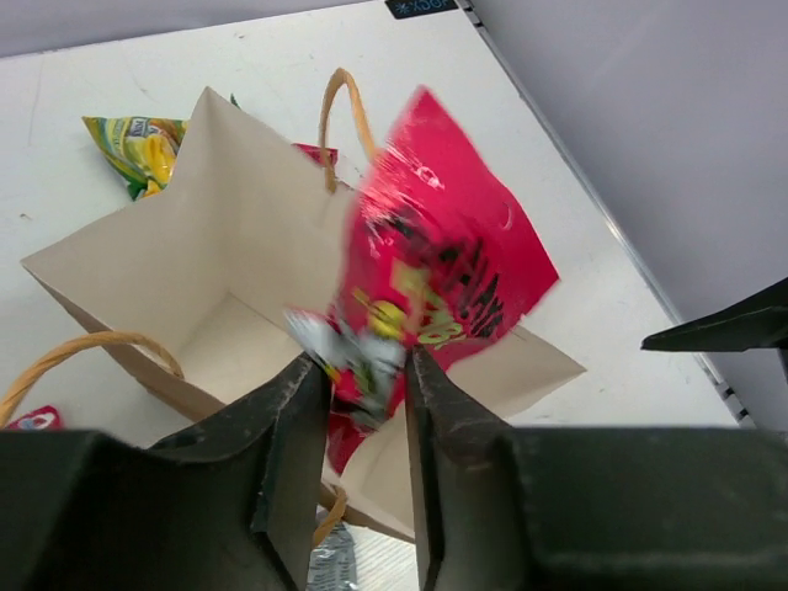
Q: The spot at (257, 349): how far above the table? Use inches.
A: 0.7 inches
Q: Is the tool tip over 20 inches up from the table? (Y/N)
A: N
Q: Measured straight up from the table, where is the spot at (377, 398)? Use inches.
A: 12.2 inches
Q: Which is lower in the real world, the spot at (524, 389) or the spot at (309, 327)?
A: the spot at (524, 389)
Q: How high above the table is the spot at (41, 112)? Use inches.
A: 0.0 inches
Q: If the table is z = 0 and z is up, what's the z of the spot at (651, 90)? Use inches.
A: 4.2 inches
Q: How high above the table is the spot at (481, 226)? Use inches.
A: 13.1 inches
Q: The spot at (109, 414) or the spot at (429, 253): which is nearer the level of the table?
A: the spot at (109, 414)
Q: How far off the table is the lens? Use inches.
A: 17.6 inches
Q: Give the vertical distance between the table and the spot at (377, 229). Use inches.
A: 13.2 inches
